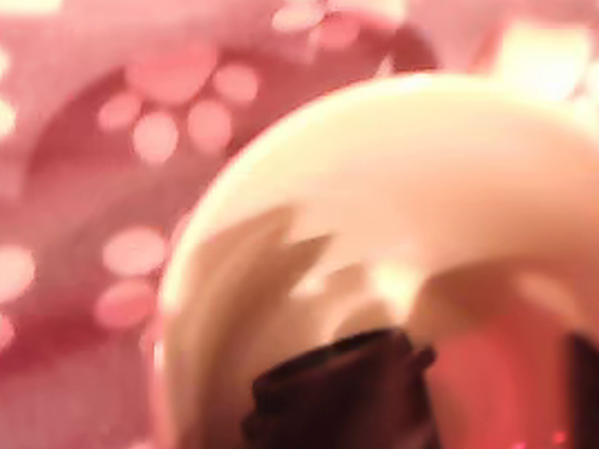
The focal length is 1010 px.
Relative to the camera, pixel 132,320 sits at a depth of 20.9 cm.
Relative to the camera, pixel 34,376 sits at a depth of 20.4 cm.
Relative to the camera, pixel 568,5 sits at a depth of 23.9 cm.
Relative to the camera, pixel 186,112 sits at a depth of 21.4 cm.
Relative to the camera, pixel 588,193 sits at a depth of 15.4 cm.
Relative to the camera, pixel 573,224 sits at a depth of 16.3 cm.
